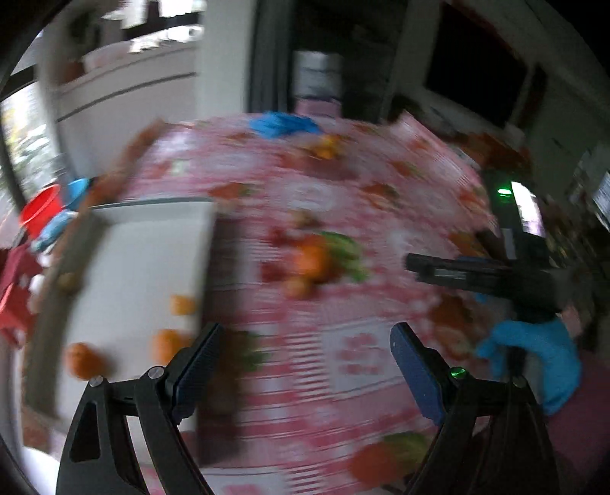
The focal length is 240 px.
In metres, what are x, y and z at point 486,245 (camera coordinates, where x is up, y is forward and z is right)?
(0.027, 0.337, 0.325)

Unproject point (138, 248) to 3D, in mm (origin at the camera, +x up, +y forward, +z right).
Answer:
(16, 244, -216)

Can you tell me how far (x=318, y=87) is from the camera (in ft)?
3.720

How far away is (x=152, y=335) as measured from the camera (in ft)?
0.598

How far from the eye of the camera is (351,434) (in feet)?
0.513

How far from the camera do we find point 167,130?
20.01 inches

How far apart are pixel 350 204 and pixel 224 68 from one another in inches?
47.29

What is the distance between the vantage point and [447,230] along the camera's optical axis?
358 millimetres

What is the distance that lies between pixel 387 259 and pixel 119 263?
0.344m

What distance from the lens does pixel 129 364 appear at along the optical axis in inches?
6.17

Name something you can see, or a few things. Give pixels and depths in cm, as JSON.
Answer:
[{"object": "white tray", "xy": [144, 274], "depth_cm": 22.2}]

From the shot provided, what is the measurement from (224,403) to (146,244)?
0.704ft

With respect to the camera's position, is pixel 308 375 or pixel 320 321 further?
pixel 320 321

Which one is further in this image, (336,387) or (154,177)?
(154,177)

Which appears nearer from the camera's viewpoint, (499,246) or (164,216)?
(164,216)

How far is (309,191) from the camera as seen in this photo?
364 mm

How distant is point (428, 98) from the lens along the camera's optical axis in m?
1.712

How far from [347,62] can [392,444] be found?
1991mm
